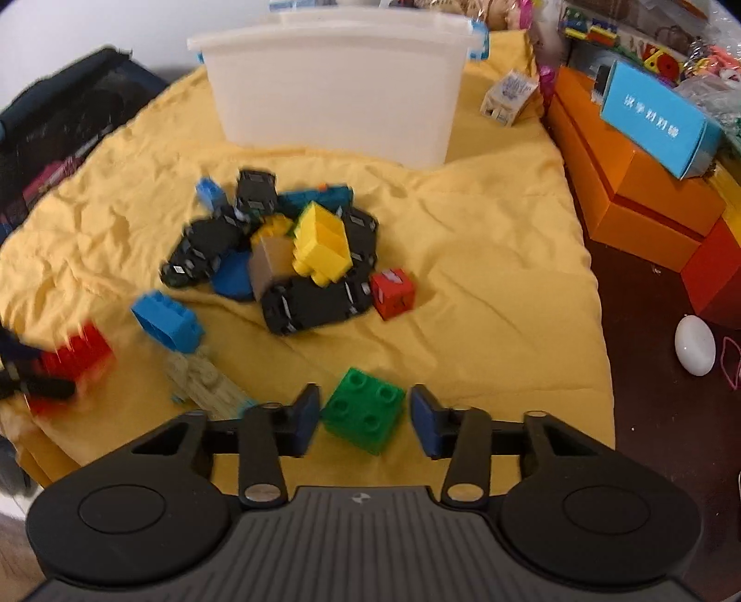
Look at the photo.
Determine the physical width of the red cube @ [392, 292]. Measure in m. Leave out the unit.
0.026
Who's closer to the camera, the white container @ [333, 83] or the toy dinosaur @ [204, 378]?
toy dinosaur
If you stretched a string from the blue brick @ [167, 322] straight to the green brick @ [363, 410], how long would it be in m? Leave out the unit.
0.124
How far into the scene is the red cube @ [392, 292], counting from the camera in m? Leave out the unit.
0.195
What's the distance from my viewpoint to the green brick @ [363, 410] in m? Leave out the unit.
0.152
